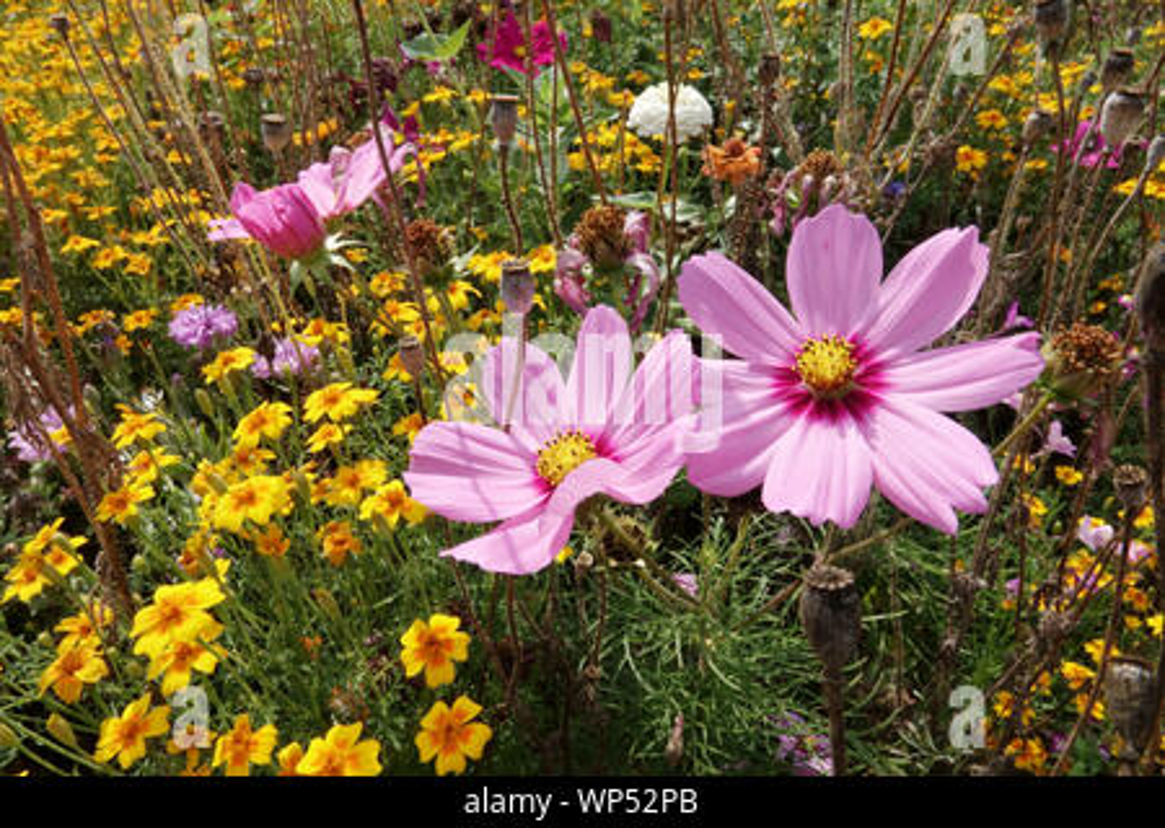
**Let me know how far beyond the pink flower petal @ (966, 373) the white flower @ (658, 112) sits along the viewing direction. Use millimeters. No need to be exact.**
335 millimeters

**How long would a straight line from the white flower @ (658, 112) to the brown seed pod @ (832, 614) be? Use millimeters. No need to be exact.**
395 millimeters

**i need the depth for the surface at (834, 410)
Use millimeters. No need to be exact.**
248 millimeters

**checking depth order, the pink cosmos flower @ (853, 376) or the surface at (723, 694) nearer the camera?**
the pink cosmos flower @ (853, 376)

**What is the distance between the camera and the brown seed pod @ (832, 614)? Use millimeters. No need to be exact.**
220 millimeters

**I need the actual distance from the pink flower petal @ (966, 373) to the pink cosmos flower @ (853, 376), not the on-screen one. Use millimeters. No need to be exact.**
27 millimeters

